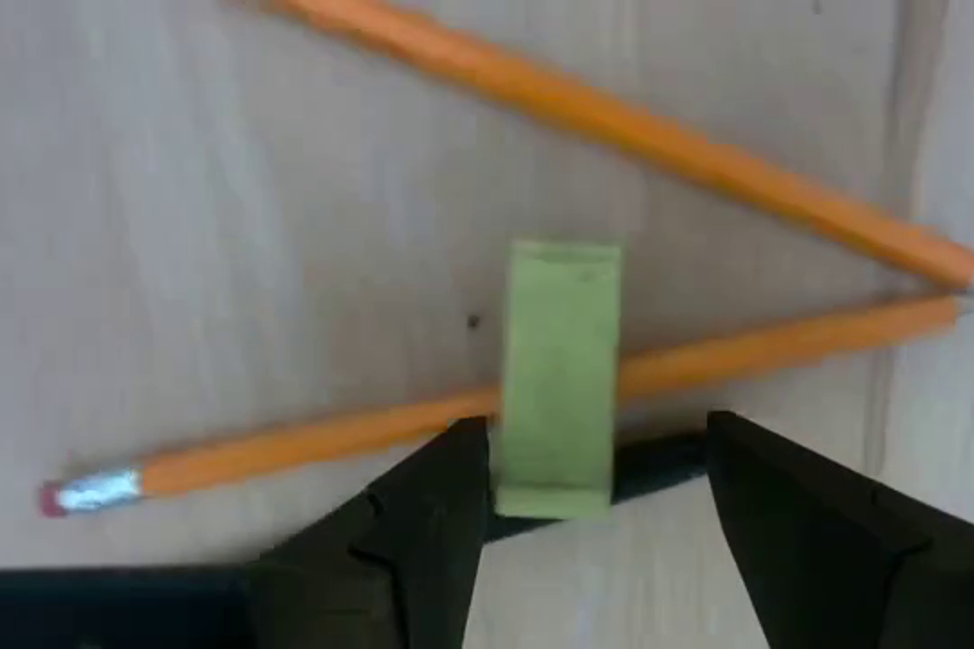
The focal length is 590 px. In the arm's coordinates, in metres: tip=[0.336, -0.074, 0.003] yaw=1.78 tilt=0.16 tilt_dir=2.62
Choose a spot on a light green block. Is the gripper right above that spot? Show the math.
Light green block: pixel (558, 370)
Going straight down, the gripper lands at: (592, 432)
Gap right in the image ≈ -0.007 m
Gap up in the image ≈ 0.013 m
Image right, in the arm's axes = (cos(yaw), sin(yaw)) = (cos(1.78), sin(1.78)) = (-0.208, 0.978)
Image up, in the arm's axes = (-sin(yaw), cos(yaw)) = (-0.978, -0.208)
Move = gap right × image right + gap up × image up = -0.007 × (-0.208, 0.978) + 0.013 × (-0.978, -0.208) = (-0.011, -0.010) m
Goal = tip + move = (0.336, -0.074) + (-0.011, -0.010) = (0.325, -0.084) m
Length of the move = √((-0.011)² + (-0.010)²) = 0.015 m
Lined up (within 0.02 m)? 0.015 < 0.02, so yes
